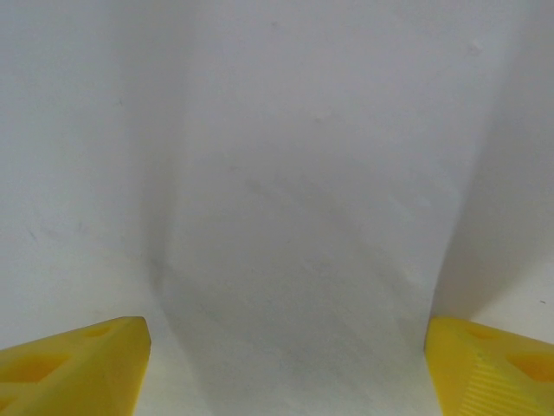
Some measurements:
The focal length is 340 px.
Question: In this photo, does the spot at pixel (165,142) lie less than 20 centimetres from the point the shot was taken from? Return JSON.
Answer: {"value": true}

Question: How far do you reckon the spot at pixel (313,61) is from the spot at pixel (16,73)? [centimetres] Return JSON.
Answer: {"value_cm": 8.1}

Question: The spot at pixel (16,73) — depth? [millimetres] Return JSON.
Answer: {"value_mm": 92}

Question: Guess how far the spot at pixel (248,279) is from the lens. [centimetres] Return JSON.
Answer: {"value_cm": 9.4}

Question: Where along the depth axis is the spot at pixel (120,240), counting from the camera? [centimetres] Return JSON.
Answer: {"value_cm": 9.6}

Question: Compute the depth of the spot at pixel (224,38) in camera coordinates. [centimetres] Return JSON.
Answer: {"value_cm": 8.6}

